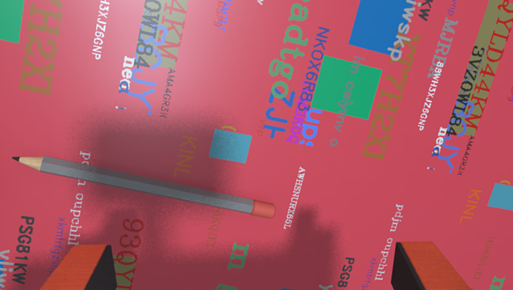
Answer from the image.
Question: What's the horizontal offset of the spot at 42,109 from the tool tip in this view? In cm, please.
Answer: left by 10.1 centimetres

Question: Which way is the pencil seen at 147,185, left or right of the gripper jaws?
Answer: left

Question: how far is the spot at 326,172 off the gripper centerline, left or right? In cm, please.
Answer: right by 4.2 centimetres

Question: I want to point straight at the spot at 42,109. In my camera view, up or down?
Answer: up

